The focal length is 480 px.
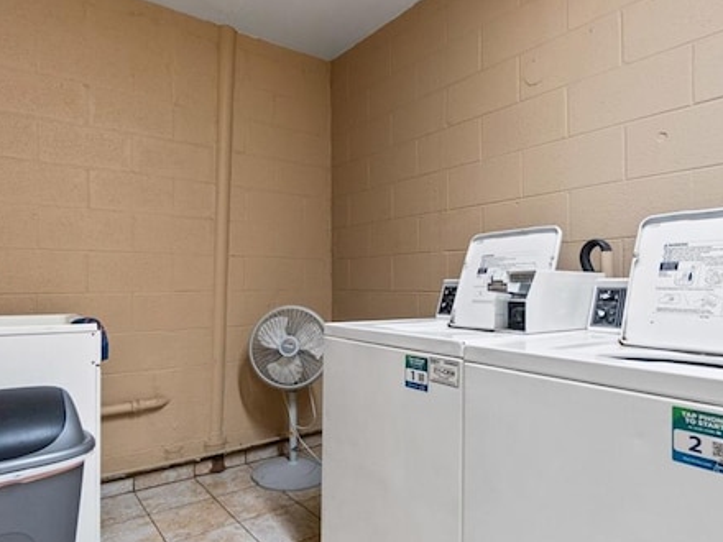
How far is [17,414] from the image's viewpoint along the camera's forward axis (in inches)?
49.5

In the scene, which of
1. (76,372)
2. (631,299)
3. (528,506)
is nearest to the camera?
(528,506)

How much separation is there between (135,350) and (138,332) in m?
0.10

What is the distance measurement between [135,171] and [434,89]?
160cm

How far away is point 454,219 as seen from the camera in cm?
233

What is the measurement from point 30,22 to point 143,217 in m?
1.00

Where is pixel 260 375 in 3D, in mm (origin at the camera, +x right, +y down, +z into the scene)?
(-541, 561, 2552)

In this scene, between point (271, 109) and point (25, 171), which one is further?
point (271, 109)

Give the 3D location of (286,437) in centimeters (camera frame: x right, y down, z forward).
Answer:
(-47, 106, 300)

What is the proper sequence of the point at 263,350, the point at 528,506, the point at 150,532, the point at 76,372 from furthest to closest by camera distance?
the point at 263,350 → the point at 150,532 → the point at 76,372 → the point at 528,506

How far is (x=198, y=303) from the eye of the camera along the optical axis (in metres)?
2.73

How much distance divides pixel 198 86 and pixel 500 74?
5.38 ft

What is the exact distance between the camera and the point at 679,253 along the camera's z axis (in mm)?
1382

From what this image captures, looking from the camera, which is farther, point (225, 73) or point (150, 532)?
point (225, 73)

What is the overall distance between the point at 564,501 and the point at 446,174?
1695mm

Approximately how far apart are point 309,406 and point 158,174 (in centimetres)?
164

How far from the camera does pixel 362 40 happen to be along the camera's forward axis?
9.78ft

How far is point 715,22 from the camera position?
4.96 feet

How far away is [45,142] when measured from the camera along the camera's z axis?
7.61ft

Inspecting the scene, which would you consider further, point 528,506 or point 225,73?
point 225,73

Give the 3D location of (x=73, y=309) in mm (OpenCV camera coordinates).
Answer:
(-1416, 193, 2354)

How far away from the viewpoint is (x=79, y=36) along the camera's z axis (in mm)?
2427

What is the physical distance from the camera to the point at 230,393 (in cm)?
282
